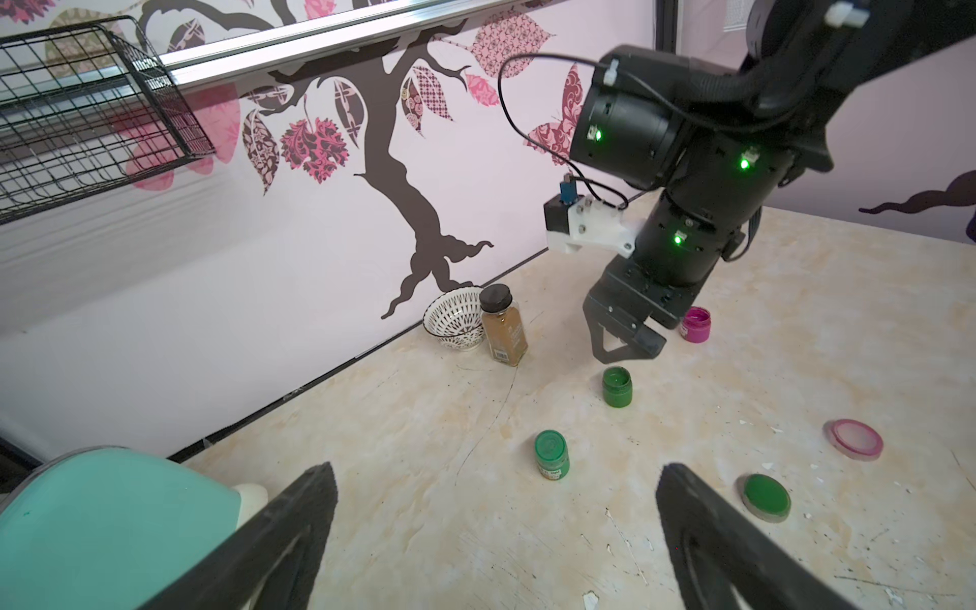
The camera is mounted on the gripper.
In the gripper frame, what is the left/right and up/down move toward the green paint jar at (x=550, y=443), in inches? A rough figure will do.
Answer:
2 right / 8 down
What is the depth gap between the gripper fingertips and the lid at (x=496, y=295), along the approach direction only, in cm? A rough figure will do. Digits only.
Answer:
33
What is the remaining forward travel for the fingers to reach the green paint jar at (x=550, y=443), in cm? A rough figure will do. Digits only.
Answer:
18
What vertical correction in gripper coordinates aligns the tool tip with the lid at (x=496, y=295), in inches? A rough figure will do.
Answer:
5 down
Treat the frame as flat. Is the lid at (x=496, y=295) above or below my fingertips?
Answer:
above
